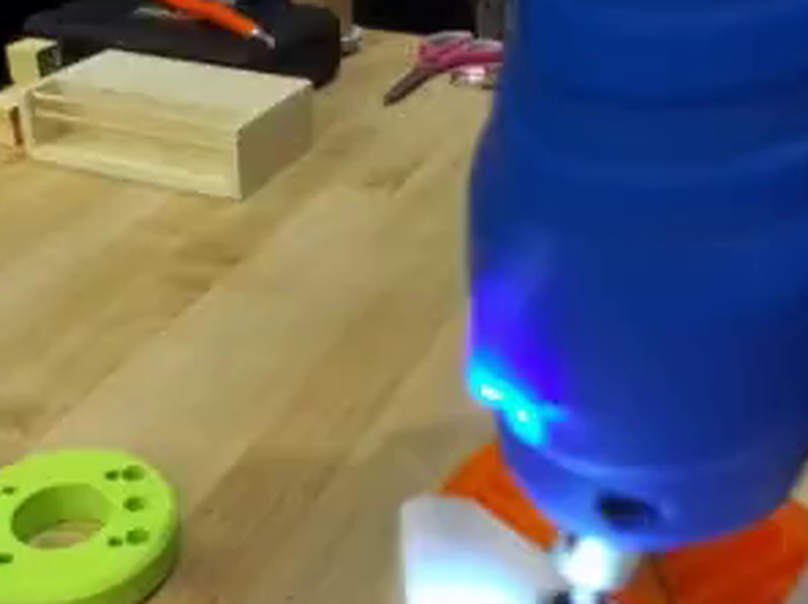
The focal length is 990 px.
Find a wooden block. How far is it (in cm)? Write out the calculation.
Position in the image: (183, 126)
Edges: (26, 102), (309, 144)
Size in pixels = sqrt((309 - 26)**2 + (144 - 102)**2) = 286 px
Real size ~ 21.1 cm
Distance from the camera = focal length * real size / size in pixels = 990 * 21.1 / 286 = 73.0 cm
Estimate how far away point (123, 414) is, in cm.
47.6
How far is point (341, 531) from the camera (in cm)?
40.8
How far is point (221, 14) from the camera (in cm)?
80.7
